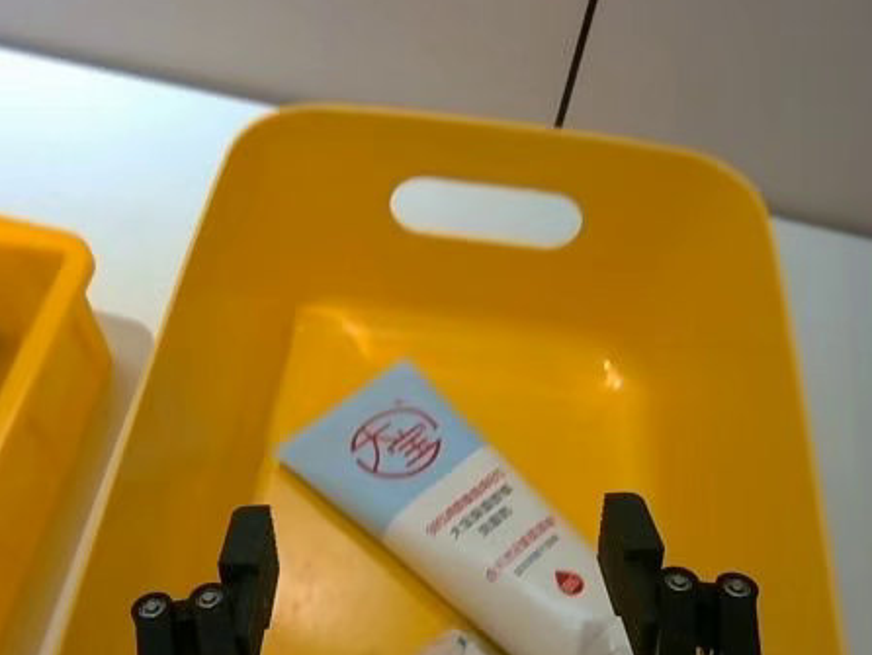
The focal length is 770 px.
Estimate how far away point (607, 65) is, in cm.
39.6
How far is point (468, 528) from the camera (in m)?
0.31
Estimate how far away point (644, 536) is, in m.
0.17
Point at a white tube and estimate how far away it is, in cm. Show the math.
Pixel: (393, 458)
Edges: (442, 595), (538, 498)
Size in the image = √((538 − 442)² + (595 − 498)²) = 136 px
True size ≈ 5.6 cm
Distance from the camera = focal length × true size ÷ size in the image = 770 × 5.6 ÷ 136 = 31.7 cm
